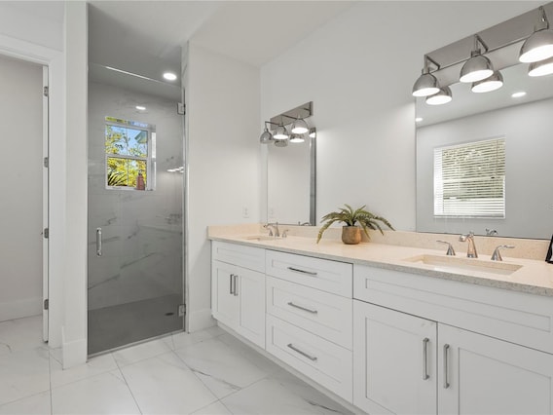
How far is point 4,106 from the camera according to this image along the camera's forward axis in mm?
2936

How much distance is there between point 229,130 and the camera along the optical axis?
2962 millimetres

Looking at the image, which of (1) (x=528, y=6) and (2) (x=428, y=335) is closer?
(2) (x=428, y=335)

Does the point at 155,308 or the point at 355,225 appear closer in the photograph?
the point at 355,225

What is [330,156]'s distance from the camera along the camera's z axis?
250cm

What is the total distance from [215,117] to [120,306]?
6.34 ft

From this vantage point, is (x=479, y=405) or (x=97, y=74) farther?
(x=97, y=74)

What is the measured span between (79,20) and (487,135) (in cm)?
288

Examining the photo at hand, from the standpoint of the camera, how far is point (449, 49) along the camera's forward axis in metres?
1.77

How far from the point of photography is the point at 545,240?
145 cm

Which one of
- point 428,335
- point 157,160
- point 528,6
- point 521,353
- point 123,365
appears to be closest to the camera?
point 521,353

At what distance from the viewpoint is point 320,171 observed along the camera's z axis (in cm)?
258

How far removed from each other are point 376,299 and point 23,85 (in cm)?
395

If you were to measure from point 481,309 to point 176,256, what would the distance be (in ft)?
7.68

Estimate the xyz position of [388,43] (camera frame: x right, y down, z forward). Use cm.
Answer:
(80, -117, 208)

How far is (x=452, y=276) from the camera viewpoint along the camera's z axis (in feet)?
3.79

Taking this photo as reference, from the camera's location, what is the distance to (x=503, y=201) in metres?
1.59

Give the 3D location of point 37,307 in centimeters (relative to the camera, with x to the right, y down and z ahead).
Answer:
(-260, 108, 311)

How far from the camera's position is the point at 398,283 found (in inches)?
52.5

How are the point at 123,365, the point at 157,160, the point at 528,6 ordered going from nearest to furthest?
the point at 528,6 → the point at 123,365 → the point at 157,160

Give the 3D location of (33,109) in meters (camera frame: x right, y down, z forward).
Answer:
(-2.62, -1.05, 3.08)

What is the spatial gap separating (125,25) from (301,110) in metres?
1.69

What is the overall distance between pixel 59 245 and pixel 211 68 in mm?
2114
